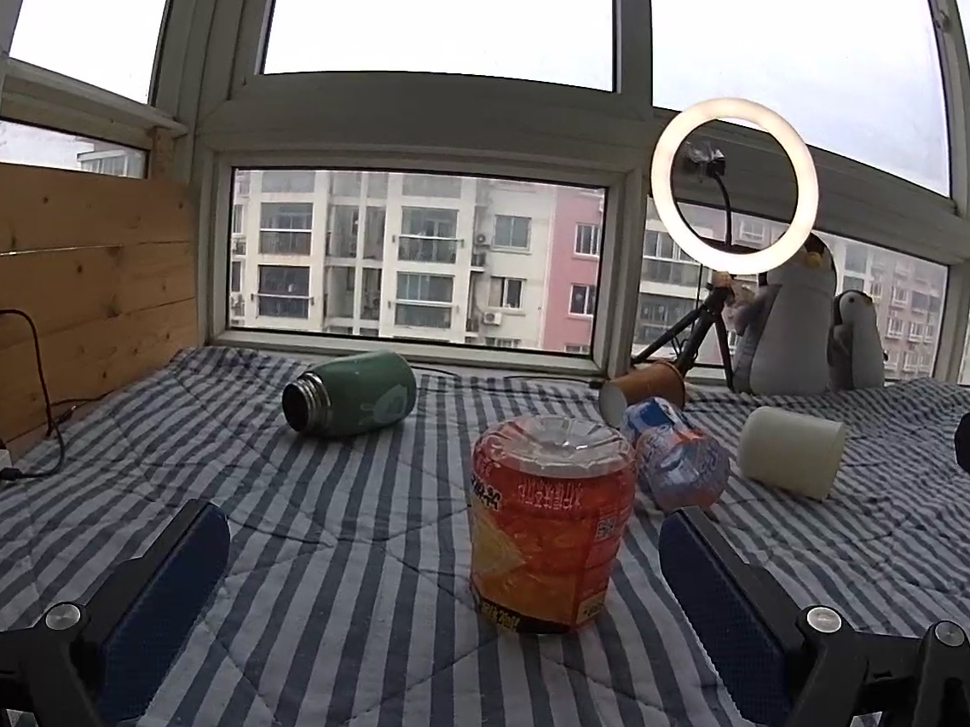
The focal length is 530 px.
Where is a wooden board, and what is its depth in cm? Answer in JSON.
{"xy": [84, 288], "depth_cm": 51.7}
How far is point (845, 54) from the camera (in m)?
0.73
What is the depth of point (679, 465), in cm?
36.5
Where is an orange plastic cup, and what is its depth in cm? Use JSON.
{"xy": [552, 522], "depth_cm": 22.7}
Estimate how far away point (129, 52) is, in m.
0.61
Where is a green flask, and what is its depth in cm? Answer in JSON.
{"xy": [352, 404], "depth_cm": 48.1}
